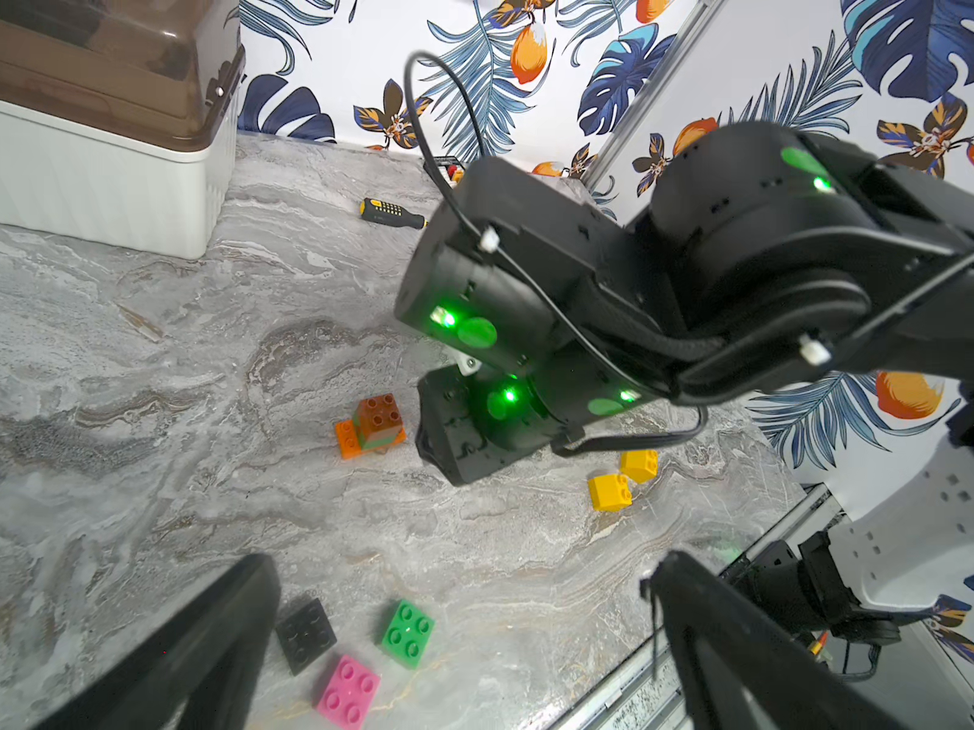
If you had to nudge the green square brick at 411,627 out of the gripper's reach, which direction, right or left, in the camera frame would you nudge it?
Left.
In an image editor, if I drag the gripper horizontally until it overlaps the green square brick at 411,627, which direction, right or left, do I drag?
Left.
